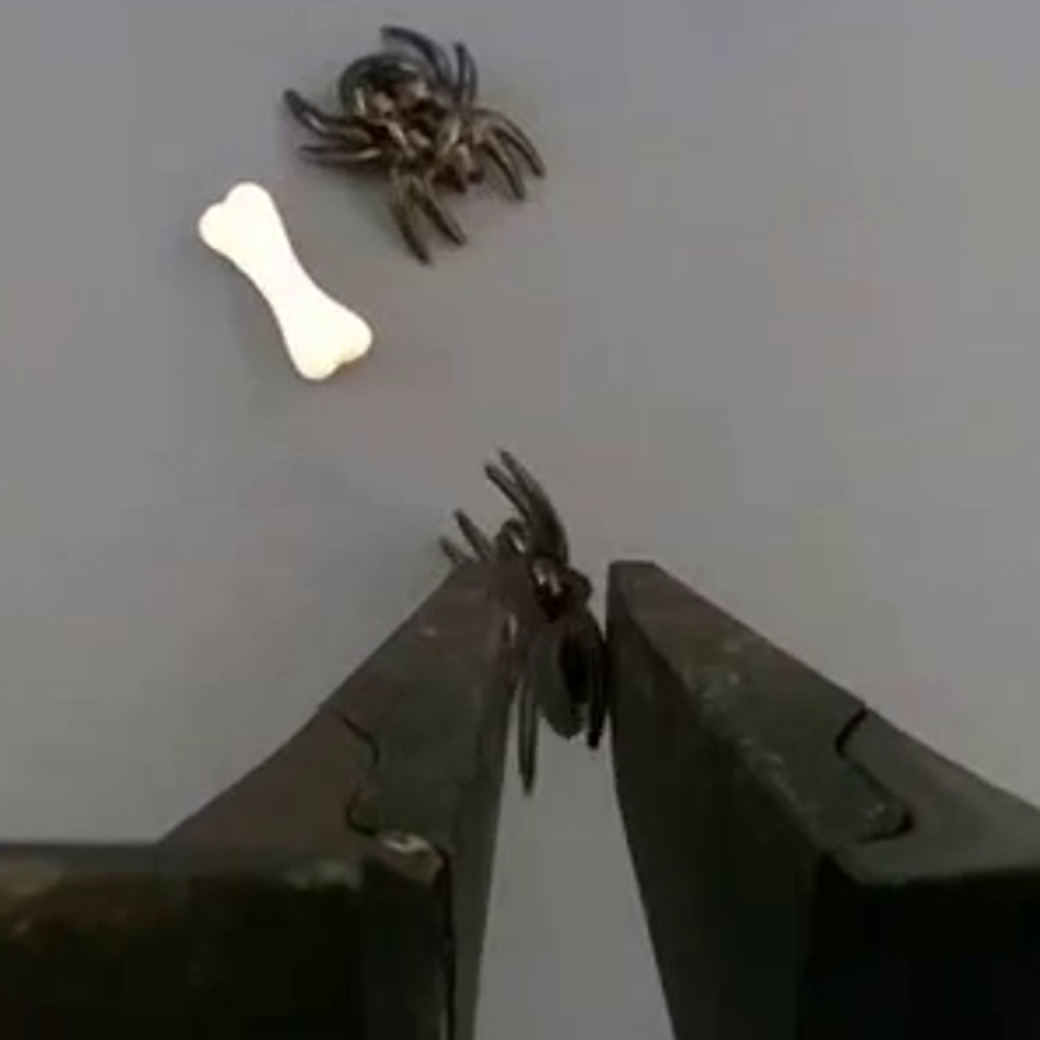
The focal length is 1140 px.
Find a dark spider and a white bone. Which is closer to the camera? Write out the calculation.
Dark spider: at (562, 667), depth ≈ 9.8 cm
White bone: at (243, 229), depth ≈ 13.4 cm
Comparison: 9.8 < 13.4
Closer: dark spider
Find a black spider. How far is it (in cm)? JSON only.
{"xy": [414, 127], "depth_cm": 14.3}
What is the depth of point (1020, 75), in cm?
16.3
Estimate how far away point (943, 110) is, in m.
0.159
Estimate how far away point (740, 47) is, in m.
0.157
